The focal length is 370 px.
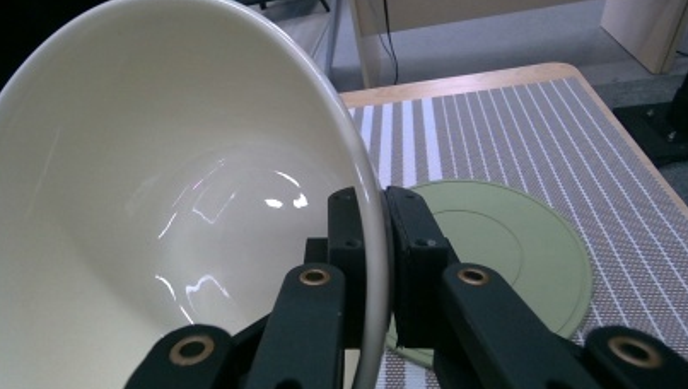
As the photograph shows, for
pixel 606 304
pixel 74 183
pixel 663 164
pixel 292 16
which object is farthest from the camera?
pixel 292 16

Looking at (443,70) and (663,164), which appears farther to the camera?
(443,70)

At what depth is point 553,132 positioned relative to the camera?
341mm

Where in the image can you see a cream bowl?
[152, 203]

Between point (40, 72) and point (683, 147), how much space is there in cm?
154.4

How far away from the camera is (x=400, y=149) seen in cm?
37.1

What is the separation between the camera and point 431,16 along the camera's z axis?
1.405 metres

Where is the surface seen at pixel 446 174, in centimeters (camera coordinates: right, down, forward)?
(9.1, -1.7, 32.9)

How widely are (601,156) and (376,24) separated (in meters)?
1.340

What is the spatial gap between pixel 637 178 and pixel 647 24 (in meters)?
1.763

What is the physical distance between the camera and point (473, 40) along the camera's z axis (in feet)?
6.849

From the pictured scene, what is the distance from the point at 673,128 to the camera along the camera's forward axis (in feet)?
3.977

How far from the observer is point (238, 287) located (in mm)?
164

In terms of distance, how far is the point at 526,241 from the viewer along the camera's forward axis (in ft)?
0.835

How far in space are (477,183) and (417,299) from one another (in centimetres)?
25.2

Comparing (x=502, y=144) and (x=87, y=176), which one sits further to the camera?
(x=502, y=144)

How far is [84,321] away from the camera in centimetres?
15.7

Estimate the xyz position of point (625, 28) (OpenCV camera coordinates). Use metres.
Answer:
(1.290, -0.763, 1.695)
